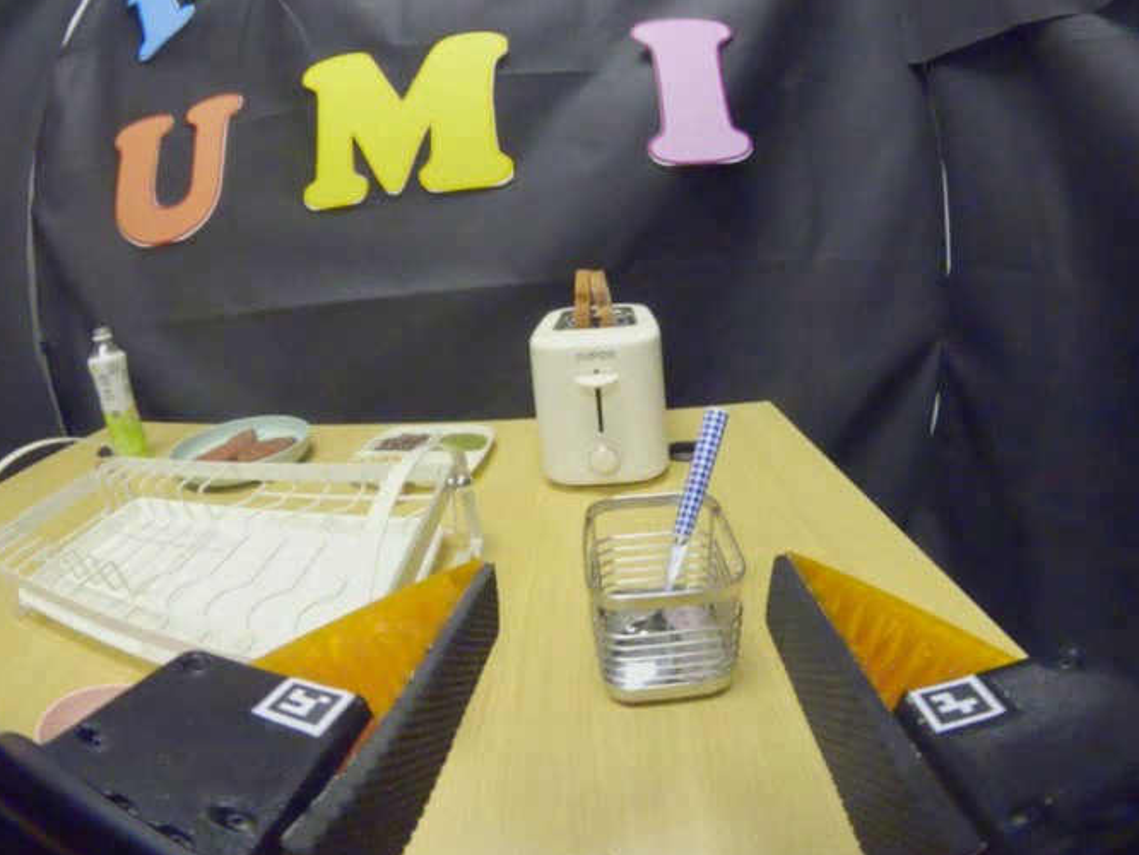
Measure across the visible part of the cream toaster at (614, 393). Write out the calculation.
Physical span: about 11.9 cm
Endpoints: (535, 399), (664, 390)
Span in pixels = sqrt((664 - 535)^2 + (399 - 390)^2) = 129 px
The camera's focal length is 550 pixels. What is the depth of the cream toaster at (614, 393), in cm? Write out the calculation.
Distance = focal length * physical span / span in pixels = 550 * 11.9 / 129 = 50.7 cm
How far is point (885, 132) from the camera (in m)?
0.800
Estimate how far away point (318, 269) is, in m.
0.761
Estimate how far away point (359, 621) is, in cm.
10.0
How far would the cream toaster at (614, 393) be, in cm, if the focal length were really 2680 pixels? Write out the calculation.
Distance = focal length * physical span / span in pixels = 2680 * 11.9 / 129 = 247.2 cm
